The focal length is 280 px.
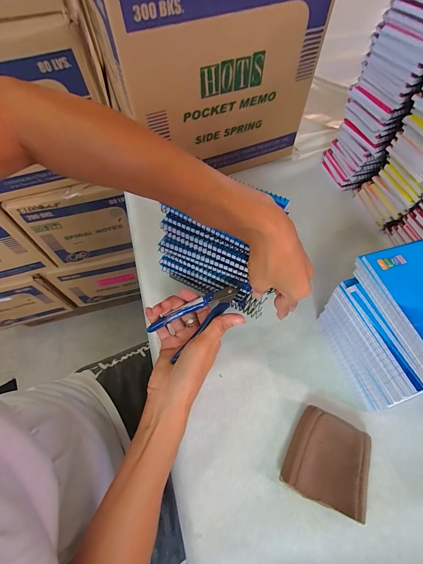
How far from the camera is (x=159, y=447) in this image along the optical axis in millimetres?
276

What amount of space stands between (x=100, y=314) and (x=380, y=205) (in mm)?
1242

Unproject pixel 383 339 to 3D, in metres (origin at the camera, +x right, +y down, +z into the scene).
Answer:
(0.179, 0.060, 0.289)

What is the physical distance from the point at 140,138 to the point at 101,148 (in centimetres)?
3.0

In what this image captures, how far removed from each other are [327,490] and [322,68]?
0.949 m

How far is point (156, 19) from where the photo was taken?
1.048ft

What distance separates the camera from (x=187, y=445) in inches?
13.20

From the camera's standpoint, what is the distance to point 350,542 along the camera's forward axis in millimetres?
286

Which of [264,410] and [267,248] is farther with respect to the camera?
[264,410]

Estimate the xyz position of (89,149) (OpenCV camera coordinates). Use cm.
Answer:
(-9.2, -10.1, 21.0)

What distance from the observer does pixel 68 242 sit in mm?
841

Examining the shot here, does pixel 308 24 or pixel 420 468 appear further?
pixel 308 24

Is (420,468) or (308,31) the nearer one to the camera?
(420,468)

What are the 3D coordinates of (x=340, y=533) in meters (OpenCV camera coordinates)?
(0.134, 0.263, 0.289)

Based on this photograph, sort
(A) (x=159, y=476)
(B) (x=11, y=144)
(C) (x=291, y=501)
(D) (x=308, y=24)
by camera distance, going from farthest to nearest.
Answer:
(D) (x=308, y=24) > (C) (x=291, y=501) > (A) (x=159, y=476) > (B) (x=11, y=144)

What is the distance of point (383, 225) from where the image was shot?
0.481 meters

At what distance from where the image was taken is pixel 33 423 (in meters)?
0.358

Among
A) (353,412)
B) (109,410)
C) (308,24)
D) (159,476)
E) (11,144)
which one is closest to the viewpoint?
(11,144)

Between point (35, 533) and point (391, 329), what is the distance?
365mm

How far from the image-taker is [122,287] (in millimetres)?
1161

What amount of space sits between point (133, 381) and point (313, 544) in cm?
36.6

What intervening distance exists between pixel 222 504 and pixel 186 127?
51.4 cm

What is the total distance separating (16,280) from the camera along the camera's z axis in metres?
0.941
